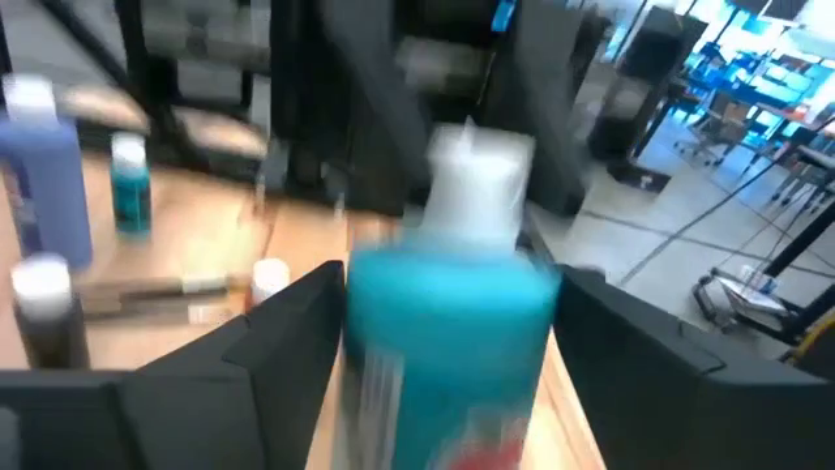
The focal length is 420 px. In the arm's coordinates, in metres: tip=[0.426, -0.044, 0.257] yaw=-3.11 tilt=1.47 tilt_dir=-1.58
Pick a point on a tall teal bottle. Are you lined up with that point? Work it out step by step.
Tall teal bottle: at (450, 298)
Where the gripper would land, going straight down: (455, 309)
Offset right in the picture ≈ -0.009 m
Offset up in the picture ≈ -0.024 m (measured in the arm's xy plane; from this camera angle, the point appears above the landing spot)
Picture right, in the arm's axes = (cos(yaw), sin(yaw)) = (cos(-3.11), sin(-3.11)) = (-1.000, -0.032)
Picture up, in the arm's axes = (-sin(yaw), cos(yaw)) = (0.032, -1.000)
Move = offset right × picture right + offset up × picture up = -0.009 × (-1.000, -0.032) + (-0.024) × (0.032, -1.000) = (0.008, 0.024) m
New position = tip + move = (0.426, -0.044) + (0.008, 0.024) = (0.434, -0.020) m
Distance to move = √(0.008² + 0.024²) = 0.025 m
Lined up (within 0.02 m)? 0.025 ≥ 0.02, so no
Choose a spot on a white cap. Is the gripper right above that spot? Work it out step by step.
White cap: at (479, 157)
Where the gripper would land, going straight down: (455, 309)
Offset right in the picture ≈ -0.009 m (measured in the arm's xy plane; from this camera angle, the point appears right of the landing spot)
Offset up in the picture ≈ -0.005 m (measured in the arm's xy plane; from this camera angle, the point appears above the landing spot)
Picture right, in the arm's axes = (cos(yaw), sin(yaw)) = (cos(-3.11), sin(-3.11)) = (-1.000, -0.032)
Picture up, in the arm's axes = (-sin(yaw), cos(yaw)) = (0.032, -1.000)
Move = offset right × picture right + offset up × picture up = -0.009 × (-1.000, -0.032) + (-0.005) × (0.032, -1.000) = (0.009, 0.005) m
New position = tip + move = (0.426, -0.044) + (0.009, 0.005) = (0.435, -0.039) m
Distance to move = √(0.009² + 0.005²) = 0.010 m
Lined up (within 0.02 m)? 0.010 < 0.02, so yes
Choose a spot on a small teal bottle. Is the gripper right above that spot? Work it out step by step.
Small teal bottle: at (128, 167)
Where the gripper would land, going straight down: (455, 309)
Offset right in the picture ≈ -0.252 m
Offset up in the picture ≈ 0.296 m
Picture right, in the arm's axes = (cos(yaw), sin(yaw)) = (cos(-3.11), sin(-3.11)) = (-1.000, -0.032)
Picture up, in the arm's axes = (-sin(yaw), cos(yaw)) = (0.032, -1.000)
Move = offset right × picture right + offset up × picture up = -0.252 × (-1.000, -0.032) + 0.296 × (0.032, -1.000) = (0.261, -0.288) m
New position = tip + move = (0.426, -0.044) + (0.261, -0.288) = (0.687, -0.332) m
Distance to move = √(0.261² + (-0.288)²) = 0.389 m
Lined up (within 0.02 m)? 0.389 ≥ 0.02, so no
